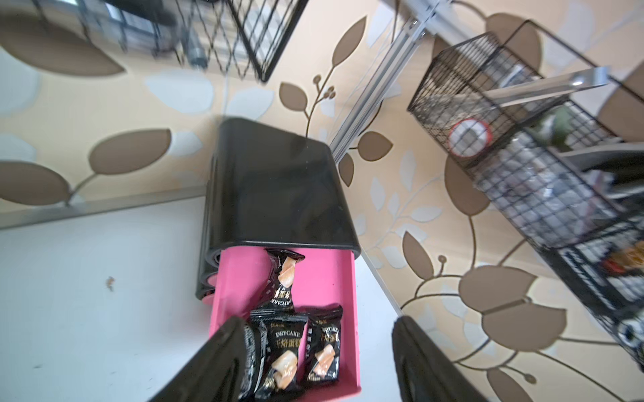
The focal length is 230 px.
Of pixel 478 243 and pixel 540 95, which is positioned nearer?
pixel 540 95

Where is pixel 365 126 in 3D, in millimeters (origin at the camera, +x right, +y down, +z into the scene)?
(113, -174, 565)

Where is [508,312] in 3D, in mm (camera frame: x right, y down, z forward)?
(347, 194, 413)

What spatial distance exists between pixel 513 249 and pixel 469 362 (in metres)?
0.26

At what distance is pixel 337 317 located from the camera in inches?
11.41

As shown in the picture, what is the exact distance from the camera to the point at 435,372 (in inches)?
2.55

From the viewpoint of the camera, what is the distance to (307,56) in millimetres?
369

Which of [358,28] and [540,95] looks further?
[358,28]

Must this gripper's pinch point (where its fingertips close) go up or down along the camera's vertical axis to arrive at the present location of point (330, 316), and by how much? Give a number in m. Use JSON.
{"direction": "down", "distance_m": 0.088}

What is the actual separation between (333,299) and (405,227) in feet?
0.98

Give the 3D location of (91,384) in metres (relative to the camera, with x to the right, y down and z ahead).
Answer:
(-0.252, 0.189, 0.245)

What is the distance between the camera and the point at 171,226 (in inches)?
14.80

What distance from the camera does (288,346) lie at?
236 millimetres

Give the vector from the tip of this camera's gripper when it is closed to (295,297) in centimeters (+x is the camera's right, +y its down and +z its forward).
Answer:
(-3.1, 6.4, 18.5)

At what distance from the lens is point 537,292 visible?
379mm

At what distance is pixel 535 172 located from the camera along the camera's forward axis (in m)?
0.23

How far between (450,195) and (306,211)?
0.33 meters

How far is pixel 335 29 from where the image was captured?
0.36 m

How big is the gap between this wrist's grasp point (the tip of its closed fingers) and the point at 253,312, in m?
0.17

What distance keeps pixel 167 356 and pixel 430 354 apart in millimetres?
346

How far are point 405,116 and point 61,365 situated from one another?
62.7 centimetres

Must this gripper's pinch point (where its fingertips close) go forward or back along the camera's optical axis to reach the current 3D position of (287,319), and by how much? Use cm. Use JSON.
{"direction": "forward", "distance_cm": 15.8}

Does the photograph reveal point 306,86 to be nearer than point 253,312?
No

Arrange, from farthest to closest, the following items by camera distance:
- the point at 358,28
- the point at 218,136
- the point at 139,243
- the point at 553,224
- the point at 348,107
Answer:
the point at 348,107
the point at 358,28
the point at 139,243
the point at 218,136
the point at 553,224

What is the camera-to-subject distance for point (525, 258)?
1.258 feet

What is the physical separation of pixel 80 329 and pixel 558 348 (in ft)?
2.27

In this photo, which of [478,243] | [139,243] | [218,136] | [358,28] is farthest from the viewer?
[478,243]
